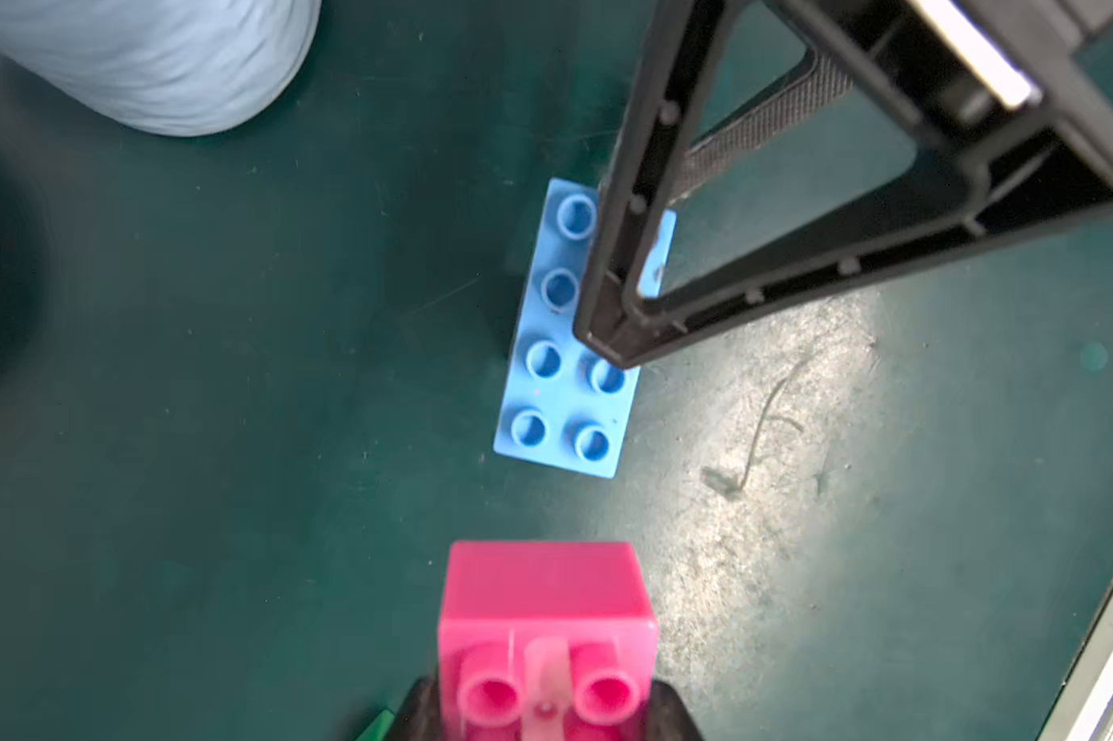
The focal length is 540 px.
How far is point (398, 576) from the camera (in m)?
0.214
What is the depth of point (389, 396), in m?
0.203
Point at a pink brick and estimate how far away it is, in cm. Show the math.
Location: (546, 630)
Edges: (440, 674), (652, 674)
Size in pixels = 652 − 440 = 212 px
True size ≈ 3.1 cm
Distance from the camera = focal length × true size ÷ size in pixels = 540 × 3.1 ÷ 212 = 7.9 cm
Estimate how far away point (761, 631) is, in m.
0.228
